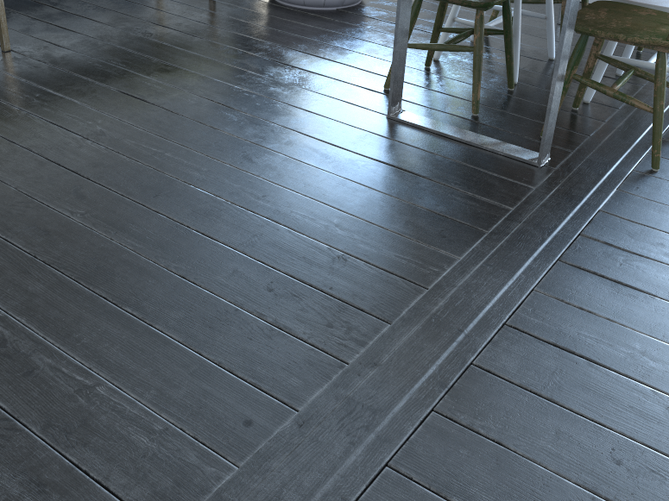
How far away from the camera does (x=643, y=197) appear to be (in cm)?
239

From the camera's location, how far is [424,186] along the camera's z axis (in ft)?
7.80

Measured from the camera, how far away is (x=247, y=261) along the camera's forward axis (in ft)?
6.53

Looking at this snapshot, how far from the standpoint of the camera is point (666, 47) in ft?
7.83

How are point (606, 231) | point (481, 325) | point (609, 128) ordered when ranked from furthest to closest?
point (609, 128)
point (606, 231)
point (481, 325)

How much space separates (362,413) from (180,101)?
1.68 m

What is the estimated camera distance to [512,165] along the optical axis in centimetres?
254

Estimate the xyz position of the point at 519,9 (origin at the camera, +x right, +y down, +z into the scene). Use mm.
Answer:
(772, -1001, 3064)

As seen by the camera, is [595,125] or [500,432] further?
[595,125]

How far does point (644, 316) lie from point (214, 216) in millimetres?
1163

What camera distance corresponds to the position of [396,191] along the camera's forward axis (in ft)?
7.70

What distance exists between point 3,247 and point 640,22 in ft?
6.93

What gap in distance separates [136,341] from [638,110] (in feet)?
7.28

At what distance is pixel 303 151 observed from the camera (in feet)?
8.35

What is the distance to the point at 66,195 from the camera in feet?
7.30

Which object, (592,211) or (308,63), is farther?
(308,63)

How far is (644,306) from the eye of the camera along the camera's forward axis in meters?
1.91

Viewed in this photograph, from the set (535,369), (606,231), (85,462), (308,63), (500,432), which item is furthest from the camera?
(308,63)

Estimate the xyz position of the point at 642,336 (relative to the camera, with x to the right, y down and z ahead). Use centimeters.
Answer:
(72, 20, 181)

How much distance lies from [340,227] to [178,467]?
896 millimetres

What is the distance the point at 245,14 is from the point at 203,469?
2923 mm

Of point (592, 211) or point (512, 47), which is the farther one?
point (512, 47)

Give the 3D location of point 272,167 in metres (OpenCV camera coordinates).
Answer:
(-0.20, -0.27, 2.43)
